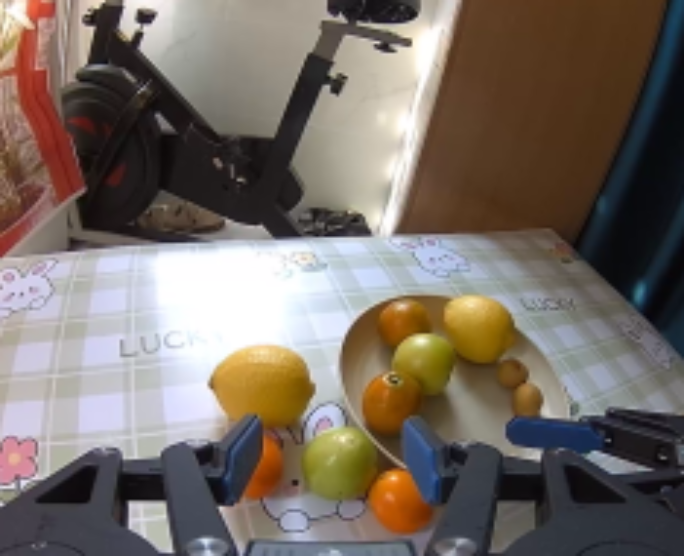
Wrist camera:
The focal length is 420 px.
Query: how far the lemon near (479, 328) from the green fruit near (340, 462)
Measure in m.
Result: approx. 0.160m
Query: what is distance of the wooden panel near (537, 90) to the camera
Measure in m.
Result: approx. 0.516m
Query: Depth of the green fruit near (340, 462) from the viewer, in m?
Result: approx. 0.210m
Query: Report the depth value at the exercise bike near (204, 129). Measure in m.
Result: approx. 0.792m
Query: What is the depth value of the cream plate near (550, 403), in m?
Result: approx. 0.299m
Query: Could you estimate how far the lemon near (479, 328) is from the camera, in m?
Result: approx. 0.312m
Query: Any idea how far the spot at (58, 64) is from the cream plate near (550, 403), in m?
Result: approx. 1.168m
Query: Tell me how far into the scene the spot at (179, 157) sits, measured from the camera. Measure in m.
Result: approx. 0.988m
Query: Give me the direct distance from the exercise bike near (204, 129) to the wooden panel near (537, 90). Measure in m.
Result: approx. 0.616m
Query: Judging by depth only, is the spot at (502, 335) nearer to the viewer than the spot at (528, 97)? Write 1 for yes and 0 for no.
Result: 1
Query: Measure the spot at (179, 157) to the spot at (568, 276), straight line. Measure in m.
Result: approx. 0.906m
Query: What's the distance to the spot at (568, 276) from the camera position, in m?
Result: approx. 0.501m
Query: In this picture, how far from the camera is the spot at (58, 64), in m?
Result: approx. 0.771m
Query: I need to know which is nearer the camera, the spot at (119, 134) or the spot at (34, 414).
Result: the spot at (34, 414)
